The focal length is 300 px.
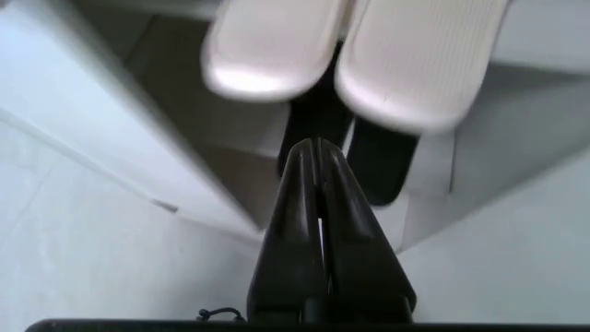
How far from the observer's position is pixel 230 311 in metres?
0.663

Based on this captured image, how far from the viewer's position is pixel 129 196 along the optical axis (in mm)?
823

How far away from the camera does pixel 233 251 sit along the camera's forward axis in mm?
719

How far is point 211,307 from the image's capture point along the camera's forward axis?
2.211ft

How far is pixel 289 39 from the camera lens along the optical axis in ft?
0.666

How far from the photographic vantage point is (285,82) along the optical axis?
19.8 centimetres

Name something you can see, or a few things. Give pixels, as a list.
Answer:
- black slippers [387, 166]
- white slippers [369, 55]

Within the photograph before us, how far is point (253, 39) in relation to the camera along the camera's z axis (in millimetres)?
209
